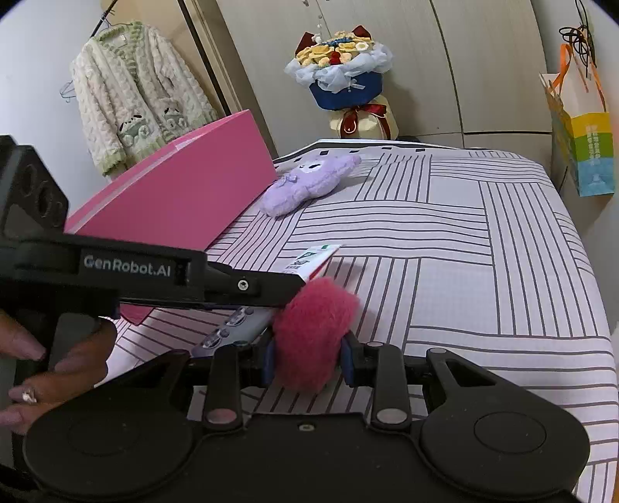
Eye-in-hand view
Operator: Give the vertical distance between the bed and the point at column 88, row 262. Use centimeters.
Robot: 11.6
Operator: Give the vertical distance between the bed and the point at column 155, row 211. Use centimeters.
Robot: 7.3
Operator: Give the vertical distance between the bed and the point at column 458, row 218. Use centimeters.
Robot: 0.0
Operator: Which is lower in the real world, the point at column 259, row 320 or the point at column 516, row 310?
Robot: point at column 516, row 310
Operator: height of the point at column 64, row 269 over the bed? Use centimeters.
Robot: 12.0
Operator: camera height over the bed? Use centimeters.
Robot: 13.9
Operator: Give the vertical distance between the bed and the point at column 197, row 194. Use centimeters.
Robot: 5.9
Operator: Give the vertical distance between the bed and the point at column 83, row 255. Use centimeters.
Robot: 11.9
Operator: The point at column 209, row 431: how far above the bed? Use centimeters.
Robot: 8.9
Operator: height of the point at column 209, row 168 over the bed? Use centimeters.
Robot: 7.6
